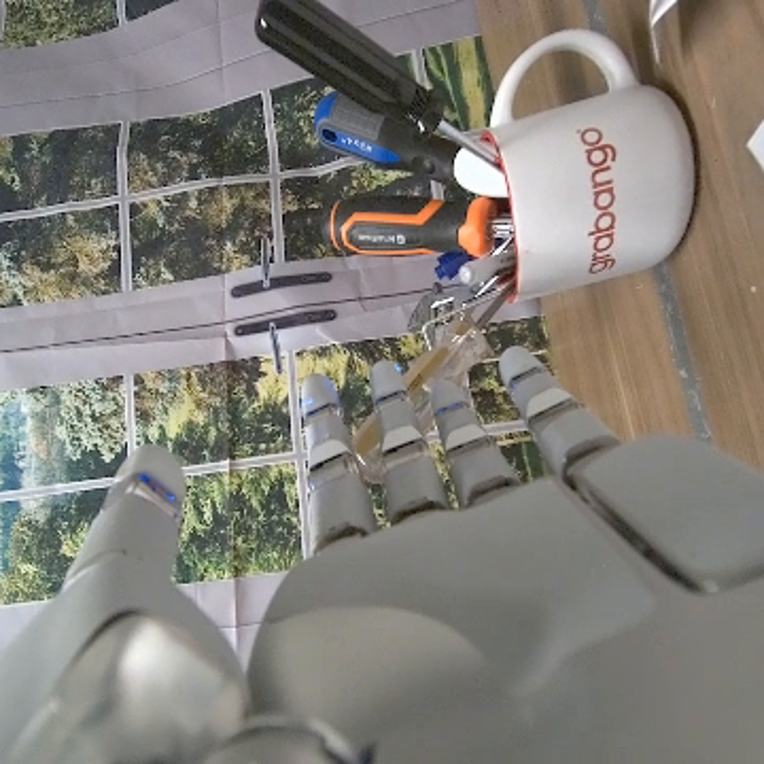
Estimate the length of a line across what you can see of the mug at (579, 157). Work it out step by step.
Physical size ≈ 8.8 cm
Edges: (505, 173), (688, 136)
Size in the image = √((688 - 505)² + (173 - 136)²) = 187 px
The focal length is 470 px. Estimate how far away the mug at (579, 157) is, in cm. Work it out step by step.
Depth = focal length × physical size / size in the image = 470 × 8.8 / 187 = 22.1 cm
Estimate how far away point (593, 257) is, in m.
0.247
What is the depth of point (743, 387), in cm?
22.8
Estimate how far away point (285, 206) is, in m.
0.593
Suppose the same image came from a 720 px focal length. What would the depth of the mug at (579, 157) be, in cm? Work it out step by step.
Depth = focal length × physical size / size in the image = 720 × 8.8 / 187 = 33.9 cm
